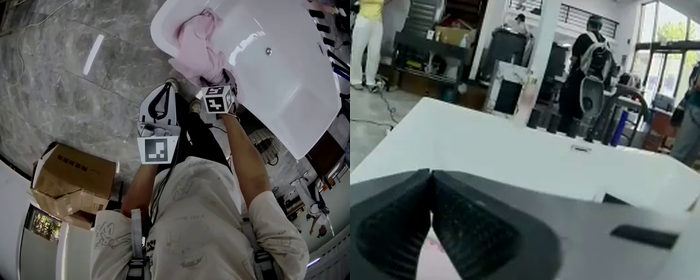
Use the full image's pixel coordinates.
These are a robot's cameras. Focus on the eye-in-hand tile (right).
[request] Which one is less deep in the scene, point (353, 135) or point (388, 49)?
[reply] point (353, 135)
[request] how far point (556, 55) from point (353, 135)
[reply] around 10.3 feet
[request] Compute the depth of point (466, 144) in camera coordinates.
[reply] around 2.7 feet
[request] At what distance from the camera does point (556, 55) appear?
[reply] around 10.9 feet
[request] farther from camera: point (477, 131) or point (486, 86)?
[reply] point (486, 86)
[request] Report the depth value at point (498, 95).
[reply] around 8.7 feet
[request] I'd like to know the distance between point (498, 95) and point (388, 49).
[reply] around 6.8 feet
[request] Between point (466, 144) and point (477, 131), what's the distance?
[reply] around 0.2 feet
